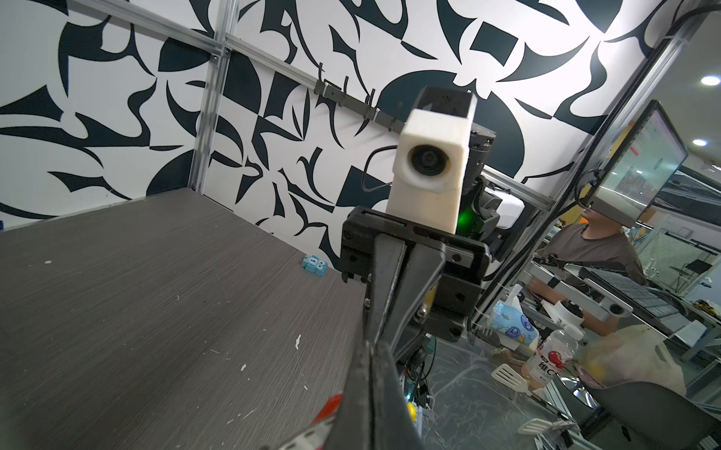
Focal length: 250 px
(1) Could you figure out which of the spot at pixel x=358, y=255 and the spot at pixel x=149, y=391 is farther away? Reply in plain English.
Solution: The spot at pixel x=149, y=391.
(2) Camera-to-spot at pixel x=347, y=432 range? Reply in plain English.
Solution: Somewhere near 5.8 cm.
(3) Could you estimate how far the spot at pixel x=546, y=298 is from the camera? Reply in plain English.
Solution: It's 123.7 cm away.
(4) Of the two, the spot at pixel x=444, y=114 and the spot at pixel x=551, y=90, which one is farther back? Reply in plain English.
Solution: The spot at pixel x=551, y=90 is the more distant one.
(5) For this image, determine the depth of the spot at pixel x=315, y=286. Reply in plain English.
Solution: I'd estimate 69.0 cm.
